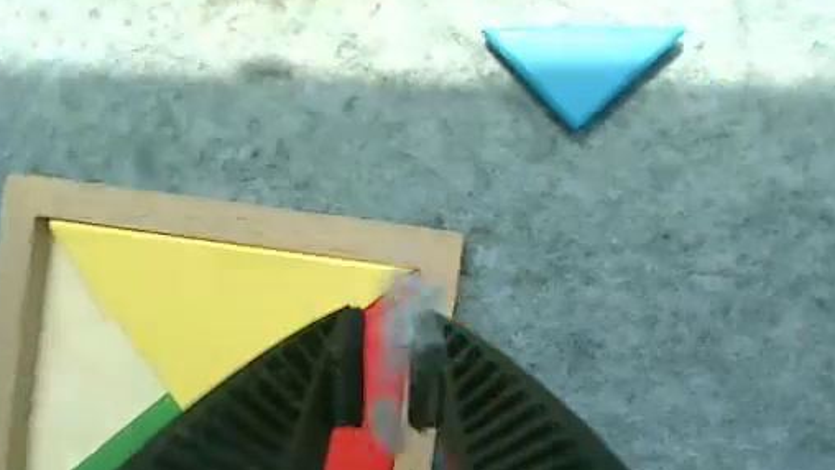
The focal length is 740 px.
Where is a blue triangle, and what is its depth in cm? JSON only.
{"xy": [576, 68], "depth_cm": 17.9}
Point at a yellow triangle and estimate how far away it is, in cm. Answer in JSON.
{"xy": [202, 304], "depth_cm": 18.9}
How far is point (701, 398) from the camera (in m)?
0.185
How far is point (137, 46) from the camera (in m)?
0.200
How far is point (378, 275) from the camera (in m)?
0.184
